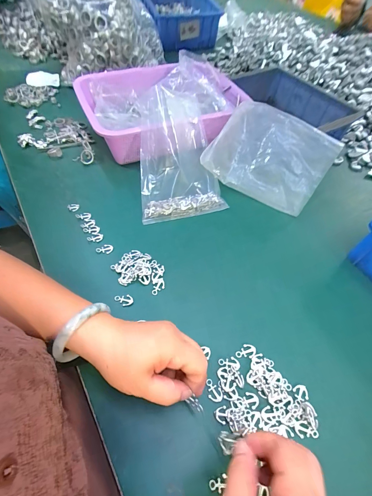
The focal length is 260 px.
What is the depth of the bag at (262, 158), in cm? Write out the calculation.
Edge pixels: (222, 129), (319, 184)
Real span ≈ 18.3 cm
Span in pixels = √((319 − 222)² + (184 − 129)²) = 112 px
Distance = focal length × real span ÷ span in pixels = 260 × 18.3 ÷ 112 = 42.5 cm
